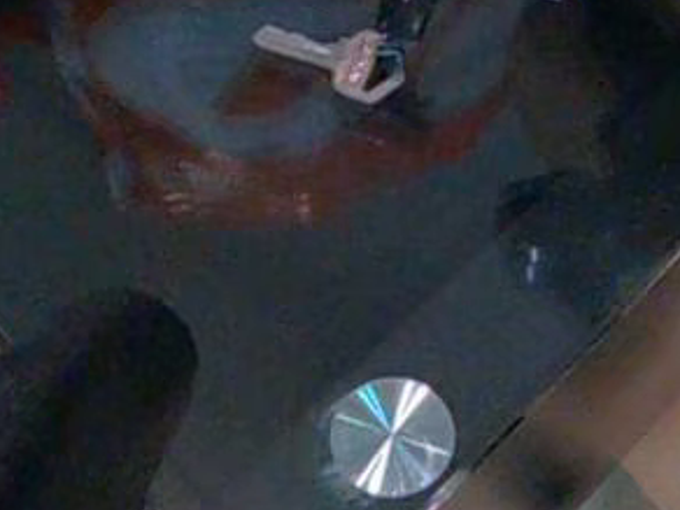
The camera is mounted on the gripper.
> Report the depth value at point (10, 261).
256mm
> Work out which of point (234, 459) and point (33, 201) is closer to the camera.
Point (234, 459)
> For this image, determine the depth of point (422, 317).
238mm
